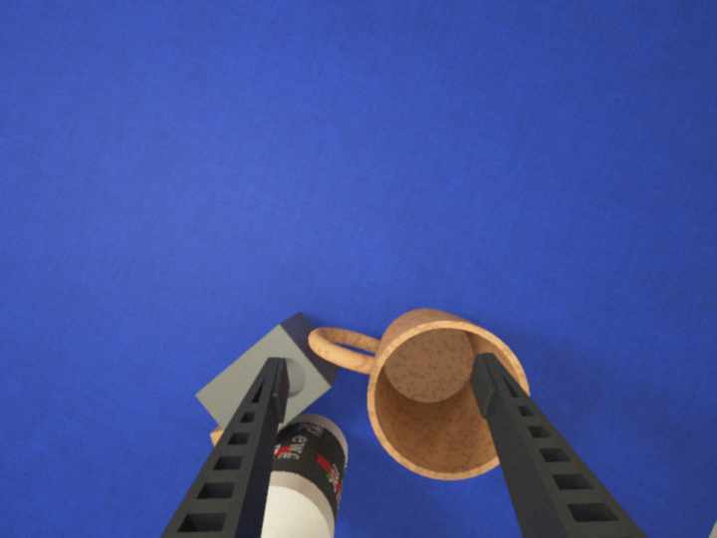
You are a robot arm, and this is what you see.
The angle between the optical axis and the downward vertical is 4°.
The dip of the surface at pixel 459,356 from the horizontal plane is 0°.
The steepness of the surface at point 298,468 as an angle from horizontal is 90°.
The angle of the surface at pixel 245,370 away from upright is 90°.
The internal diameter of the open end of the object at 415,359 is 7.4 cm.
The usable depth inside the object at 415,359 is 8.2 cm.
